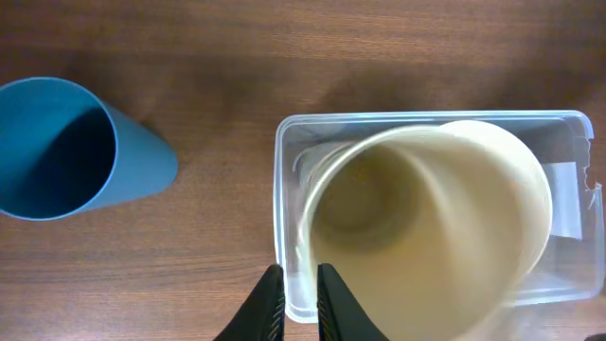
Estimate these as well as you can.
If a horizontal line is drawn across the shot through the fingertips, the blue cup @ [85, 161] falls above it.
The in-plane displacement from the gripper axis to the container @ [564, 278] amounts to 26.9 centimetres right and 16.6 centimetres down.
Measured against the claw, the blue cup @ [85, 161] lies left.
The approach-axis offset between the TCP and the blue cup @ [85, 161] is 20.3 centimetres.
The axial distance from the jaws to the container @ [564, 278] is 16.3 centimetres.
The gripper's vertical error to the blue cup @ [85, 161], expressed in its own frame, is 5.2 centimetres down.
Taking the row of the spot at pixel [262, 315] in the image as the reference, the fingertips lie above it.
